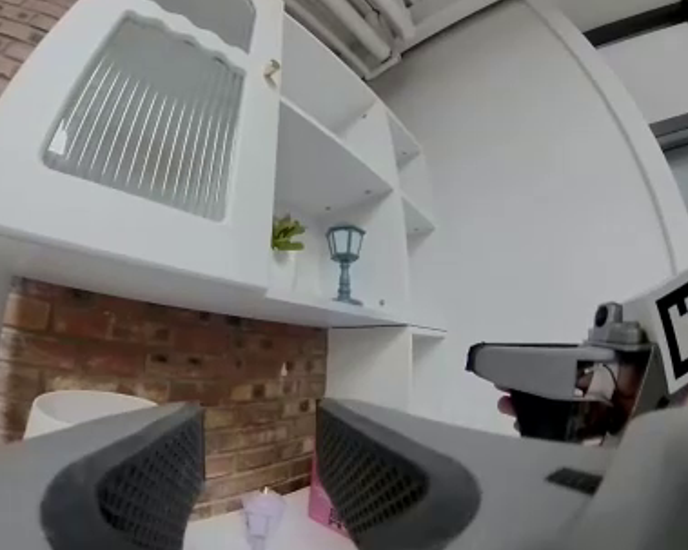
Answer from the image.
Quick sanity check: the spot at pixel <329, 100> more than 0.4m out from the camera?
[a] Yes [b] No
=> a
Quick sanity check: the spot at pixel <120, 460> more than 0.1m out from the camera?
[a] Yes [b] No
=> b
Quick sanity check: the spot at pixel <186, 131> more than 0.15m out from the camera?
[a] Yes [b] No
=> a
Quick sanity check: the spot at pixel <211, 58> more than 0.5m out from the camera?
[a] Yes [b] No
=> b
Quick sanity check: the spot at pixel <329, 66> more than 1m out from the camera?
[a] Yes [b] No
=> b
Quick sanity check: the spot at pixel <294, 6> more than 0.7m out from the camera?
[a] No [b] Yes
=> b
From where this photo was taken, how far away is the spot at pixel <403, 26>?
[a] 2.06m [b] 1.01m
=> b
